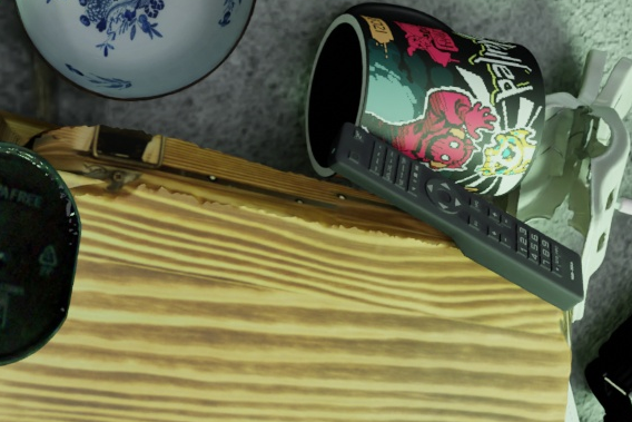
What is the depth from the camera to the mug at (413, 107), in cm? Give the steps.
Edges: (304, 103), (544, 103)
True size across the line of sight ≈ 12.6 cm
Apparent size = 544 - 304 = 240 px
Focal length ≈ 1020 px
Depth = focal length × true size / apparent size = 1020 × 12.6 / 240 = 53.5 cm
